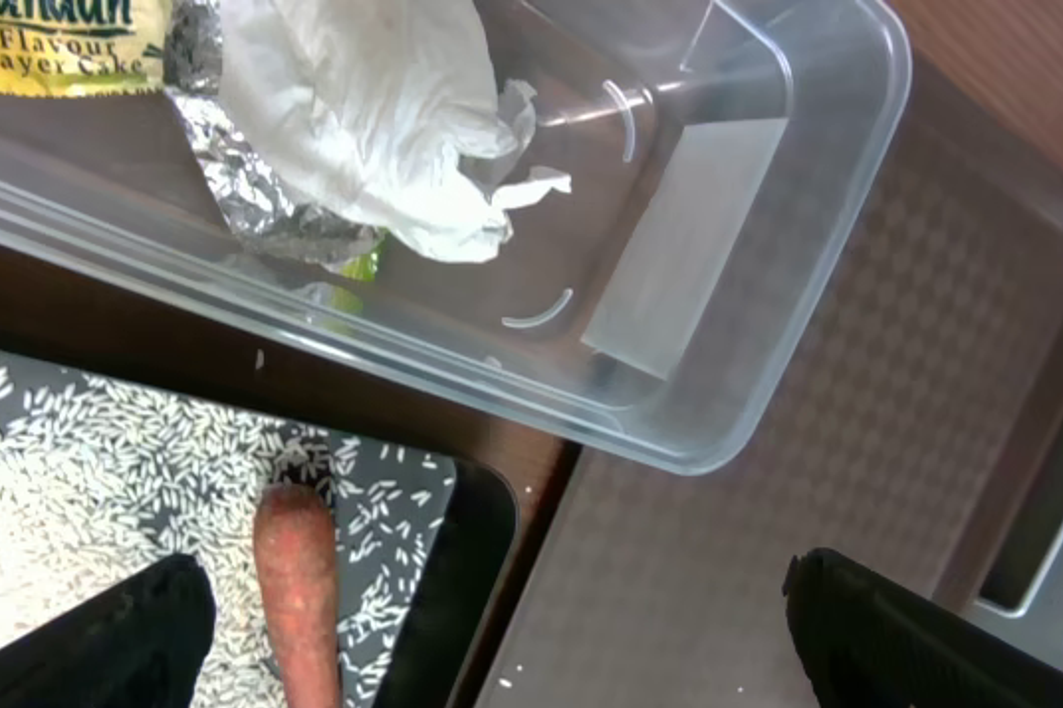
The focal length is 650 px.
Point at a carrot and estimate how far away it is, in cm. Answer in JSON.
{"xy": [294, 528], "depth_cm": 21.1}
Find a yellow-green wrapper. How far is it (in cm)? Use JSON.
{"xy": [28, 48], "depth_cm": 17.0}
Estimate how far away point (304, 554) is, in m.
0.213
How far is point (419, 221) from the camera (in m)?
0.174
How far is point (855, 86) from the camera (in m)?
0.173
